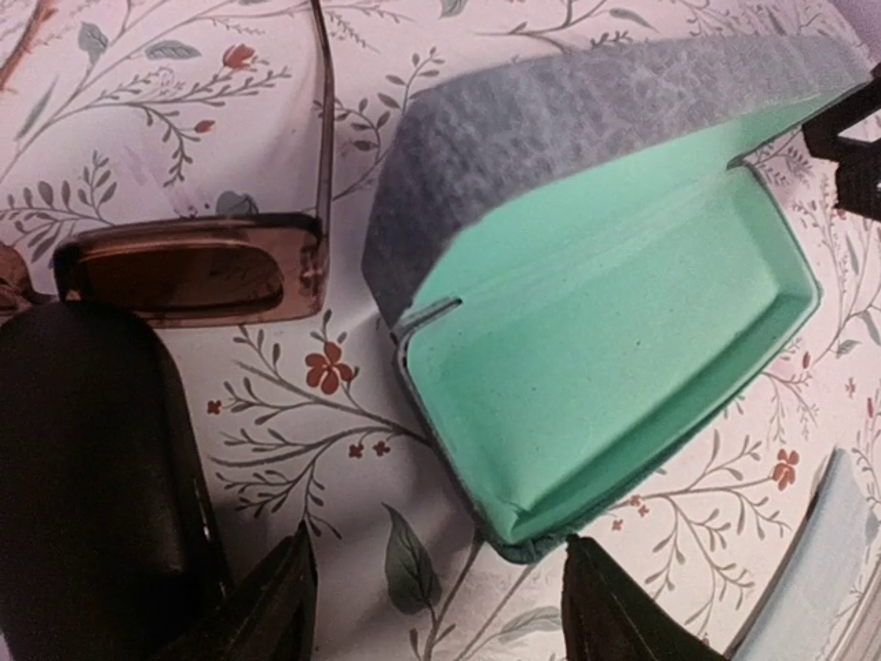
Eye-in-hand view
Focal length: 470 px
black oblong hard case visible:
yes
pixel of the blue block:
blue block not found
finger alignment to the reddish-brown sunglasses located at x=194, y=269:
5.0 centimeters left / 6.0 centimeters up
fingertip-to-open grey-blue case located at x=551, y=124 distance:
8.8 centimeters
